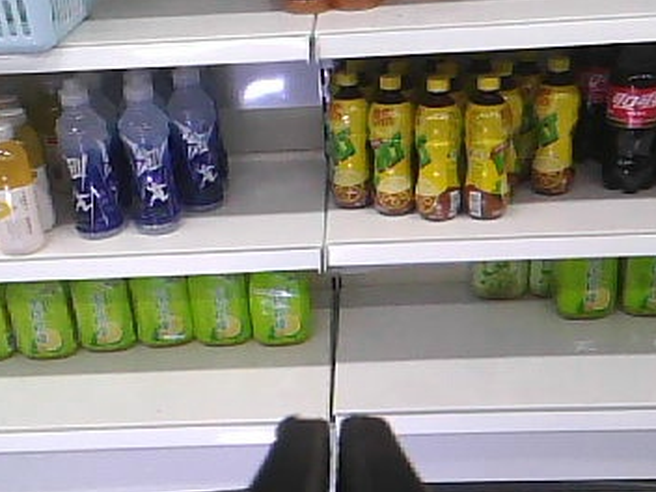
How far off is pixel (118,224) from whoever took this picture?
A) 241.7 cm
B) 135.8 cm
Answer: B)
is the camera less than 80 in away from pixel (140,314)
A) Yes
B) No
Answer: A)
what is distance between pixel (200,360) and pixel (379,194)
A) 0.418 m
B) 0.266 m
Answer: A)
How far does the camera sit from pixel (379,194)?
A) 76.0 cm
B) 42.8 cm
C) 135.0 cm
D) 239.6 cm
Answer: C)
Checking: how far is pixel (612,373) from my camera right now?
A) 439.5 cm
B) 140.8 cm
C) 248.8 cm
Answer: B)
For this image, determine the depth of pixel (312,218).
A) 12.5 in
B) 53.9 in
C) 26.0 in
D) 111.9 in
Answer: B)
